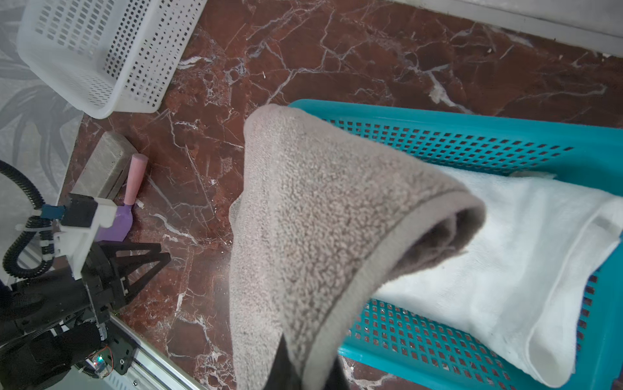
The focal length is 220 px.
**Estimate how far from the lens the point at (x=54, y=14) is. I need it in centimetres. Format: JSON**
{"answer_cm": 40.0}

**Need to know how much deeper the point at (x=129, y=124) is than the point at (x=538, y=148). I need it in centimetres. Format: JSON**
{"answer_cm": 24.1}

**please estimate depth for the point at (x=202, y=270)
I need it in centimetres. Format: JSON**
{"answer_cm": 41.9}

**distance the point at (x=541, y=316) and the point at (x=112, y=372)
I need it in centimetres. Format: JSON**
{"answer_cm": 73.3}

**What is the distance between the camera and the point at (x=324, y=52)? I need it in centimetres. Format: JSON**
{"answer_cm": 35.9}

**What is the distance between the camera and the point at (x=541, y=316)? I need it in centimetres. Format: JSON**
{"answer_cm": 19.7}

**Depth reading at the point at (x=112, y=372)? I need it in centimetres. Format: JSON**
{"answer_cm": 47.2}

